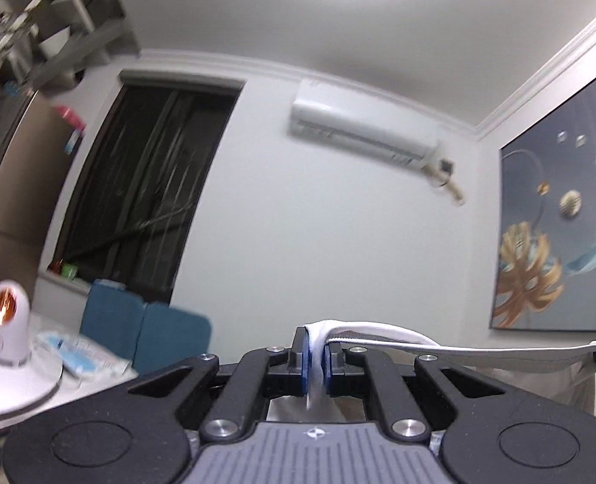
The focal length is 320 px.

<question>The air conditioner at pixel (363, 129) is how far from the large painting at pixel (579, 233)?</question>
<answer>Roughly 1.2 m.</answer>
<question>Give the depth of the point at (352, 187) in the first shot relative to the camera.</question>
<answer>Roughly 1.8 m.</answer>
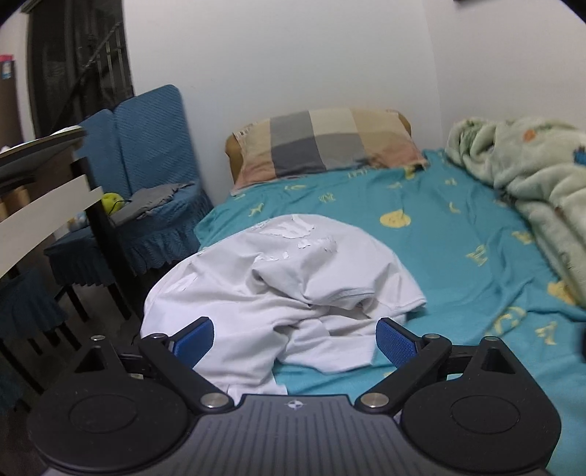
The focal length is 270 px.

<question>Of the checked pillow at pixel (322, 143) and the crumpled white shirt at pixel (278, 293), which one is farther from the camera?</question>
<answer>The checked pillow.</answer>
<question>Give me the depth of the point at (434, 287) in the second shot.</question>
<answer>Roughly 0.4 m.</answer>
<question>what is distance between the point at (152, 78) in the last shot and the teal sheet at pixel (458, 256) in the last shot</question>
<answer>Roughly 1.5 m.</answer>
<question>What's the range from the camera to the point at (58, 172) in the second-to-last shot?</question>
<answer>Roughly 1.6 m.</answer>
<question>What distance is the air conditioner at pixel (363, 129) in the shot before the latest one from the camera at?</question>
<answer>Roughly 1.6 m.</answer>
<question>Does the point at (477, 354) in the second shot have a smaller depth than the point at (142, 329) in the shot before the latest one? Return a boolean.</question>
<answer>True</answer>
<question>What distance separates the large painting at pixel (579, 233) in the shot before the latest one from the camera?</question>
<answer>Roughly 0.9 m.</answer>
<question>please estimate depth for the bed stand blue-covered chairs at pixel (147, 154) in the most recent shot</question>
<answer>Roughly 1.2 m.</answer>
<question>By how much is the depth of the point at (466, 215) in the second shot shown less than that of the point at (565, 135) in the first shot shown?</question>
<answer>0.5 m.</answer>
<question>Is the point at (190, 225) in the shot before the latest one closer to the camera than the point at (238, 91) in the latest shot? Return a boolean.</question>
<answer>False</answer>
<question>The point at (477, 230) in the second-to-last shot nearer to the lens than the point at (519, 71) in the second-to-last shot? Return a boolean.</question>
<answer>False</answer>
